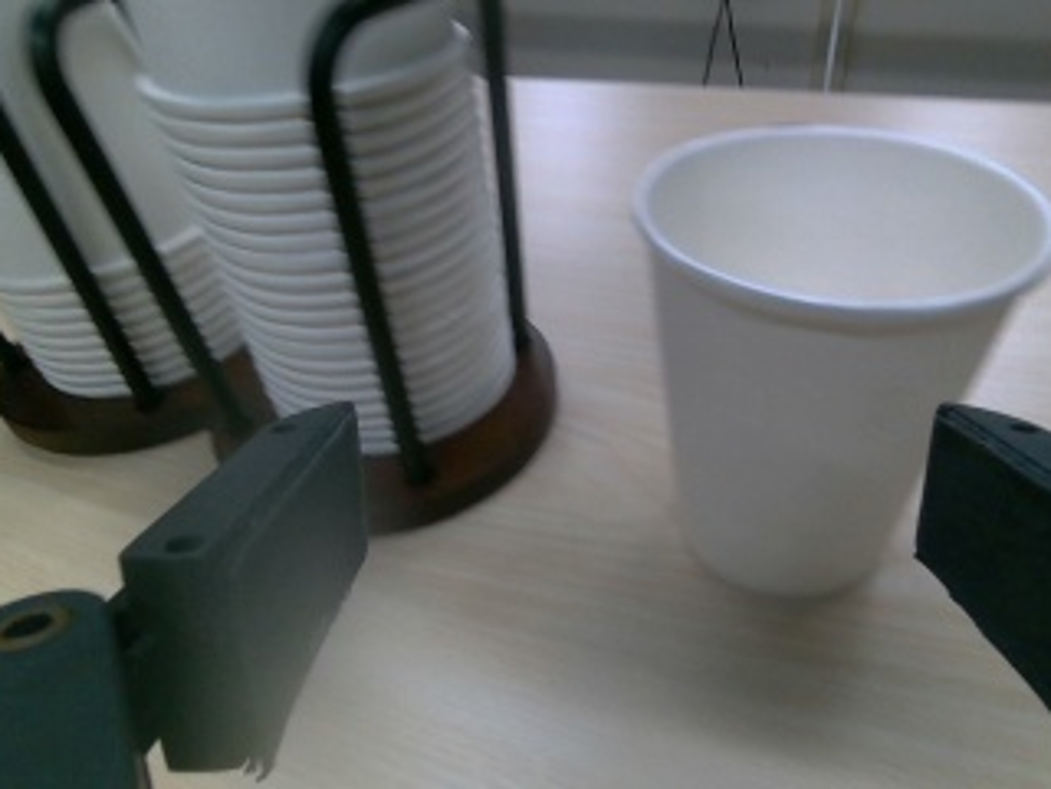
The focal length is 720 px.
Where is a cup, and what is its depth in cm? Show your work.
Pixel: (855, 244)
Edges: (834, 129), (896, 525)
Span in pixels = √((896 - 834)² + (525 - 129)²) = 401 px
Real span ≈ 8.8 cm
Depth = focal length × real span / span in pixels = 720 × 8.8 / 401 = 15.8 cm
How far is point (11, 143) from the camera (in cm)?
17.5
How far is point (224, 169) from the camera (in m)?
0.150
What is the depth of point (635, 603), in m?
0.173
